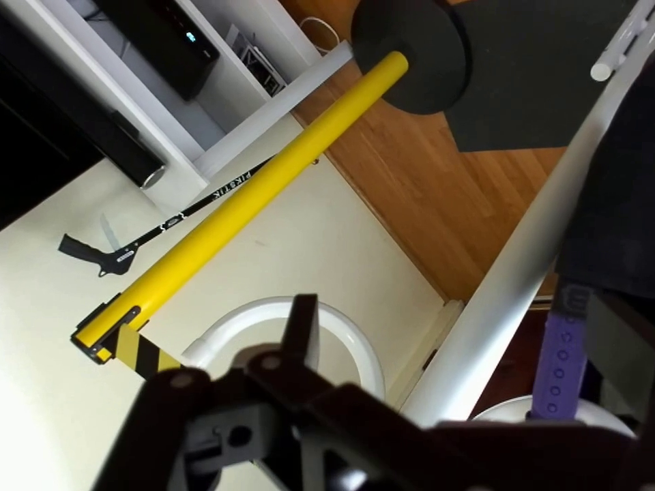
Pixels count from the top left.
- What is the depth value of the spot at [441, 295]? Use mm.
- approx. 2120 millimetres
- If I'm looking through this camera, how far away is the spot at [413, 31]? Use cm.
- approx. 127.0 centimetres
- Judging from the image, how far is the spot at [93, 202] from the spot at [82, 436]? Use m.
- approx. 0.628 metres
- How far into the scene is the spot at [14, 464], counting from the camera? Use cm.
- approx. 127.6 centimetres
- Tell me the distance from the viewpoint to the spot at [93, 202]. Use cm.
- approx. 144.8 centimetres
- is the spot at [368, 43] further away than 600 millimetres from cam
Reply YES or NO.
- YES
